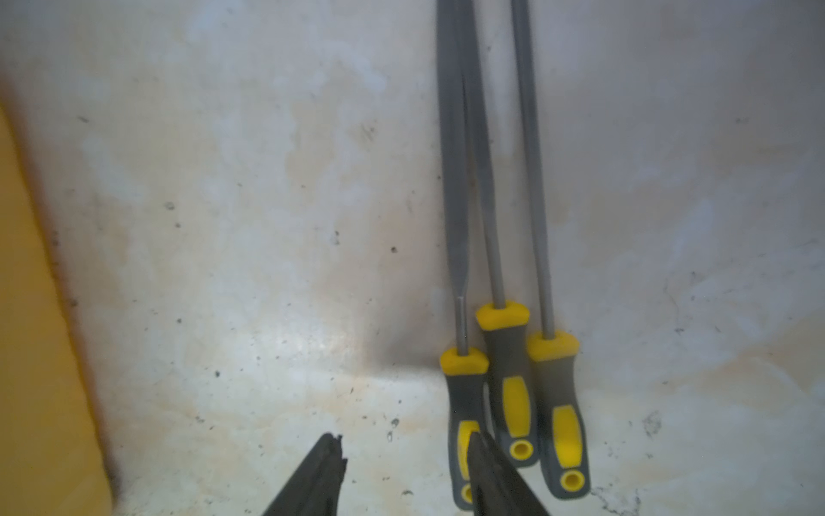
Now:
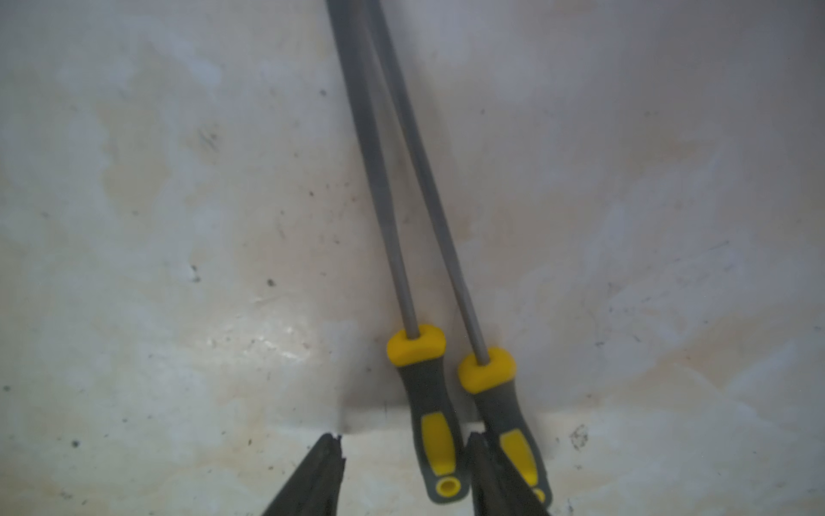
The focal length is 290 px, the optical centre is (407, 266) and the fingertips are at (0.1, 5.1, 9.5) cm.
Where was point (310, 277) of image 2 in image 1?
[426, 247]
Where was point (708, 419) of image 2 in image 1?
[790, 421]
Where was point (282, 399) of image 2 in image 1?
[385, 353]
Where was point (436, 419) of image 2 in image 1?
[516, 382]
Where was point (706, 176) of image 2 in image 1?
[793, 179]
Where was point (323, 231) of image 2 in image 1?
[443, 208]
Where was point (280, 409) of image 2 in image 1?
[382, 362]
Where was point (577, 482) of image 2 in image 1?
[646, 472]
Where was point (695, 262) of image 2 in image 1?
[779, 258]
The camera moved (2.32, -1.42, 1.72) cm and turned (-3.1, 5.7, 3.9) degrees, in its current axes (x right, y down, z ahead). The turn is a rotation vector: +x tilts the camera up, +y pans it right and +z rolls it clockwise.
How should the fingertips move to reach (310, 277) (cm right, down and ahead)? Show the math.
Match in image 1: (426, 247)
Lens distortion: small
With the camera's turn undone = (426, 247) rotated by (3.1, -5.7, -3.9) degrees = (395, 231)
Shift in x = 395 − 310 = 85 px
Pixels from centre = 395 − 407 = -12 px
Depth = (focal length × move right − pixels from centre × move ahead) / shift = (290 × 2.32 − (-12) × 1.72) / 85 = (672.8 − (-20.64)) / 85 = 693.44 / 85 = 8.2 cm
Right of the camera = (x − centre x) × depth / focal length = (310 − 407) × 8.2 / 290 = -2.7 cm
Down from the camera = (y − centre y) × depth / focal length = (277 − 266) × 8.2 / 290 = 0.3 cm
From the fingertips = (right, down, depth) − fingertips = (-2.7, 0.3, 8.2) − (0.1, 5.1, 9.5) = (-2.8, -4.8, -1.3) cm
Would closing now pinch that exact spot? no
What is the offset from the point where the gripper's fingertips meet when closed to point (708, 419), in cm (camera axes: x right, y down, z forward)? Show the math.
Match in image 1: (790, 421)
Lens distortion: small
With the camera's turn undone = (790, 421) rotated by (3.1, -5.7, -3.9) degrees = (720, 364)
Shift in y = 364 − 419 = -55 px
Pixels from centre = 364 − 266 = 98 px
Depth = (focal length × move down − pixels from centre × move ahead) / shift = (290 × (-1.42) − 98 × 1.72) / (-55) = (-411.8 − 168.56) / (-55) = -580.36 / (-55) = 10.6 cm
Right of the camera ≈ 11.1 cm
Down from the camera ≈ 5.2 cm
From the fingertips = (right, down, depth) − fingertips = (11.1, 5.2, 10.6) − (0.1, 5.1, 9.5) = (11.0, 0.1, 1.1) cm
Would closing now pinch that exact spot? no
